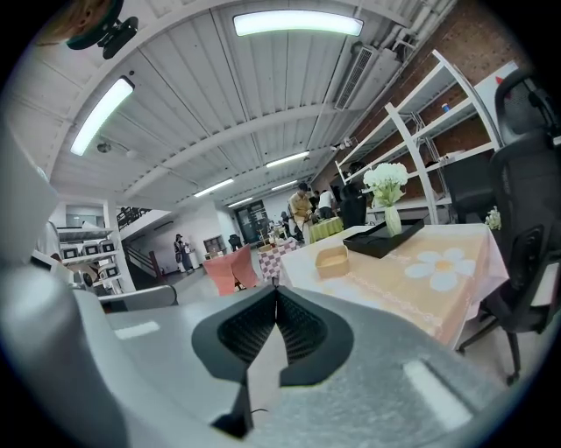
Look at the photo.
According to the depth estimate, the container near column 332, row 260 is 49 cm from the camera.
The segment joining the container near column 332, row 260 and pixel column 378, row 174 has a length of 35 cm.
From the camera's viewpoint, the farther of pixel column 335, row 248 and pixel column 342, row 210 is pixel column 342, row 210.
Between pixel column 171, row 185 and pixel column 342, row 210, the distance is 398 cm.
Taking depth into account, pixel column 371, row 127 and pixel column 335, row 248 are 314 cm apart.
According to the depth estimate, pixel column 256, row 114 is 192 cm from the camera.
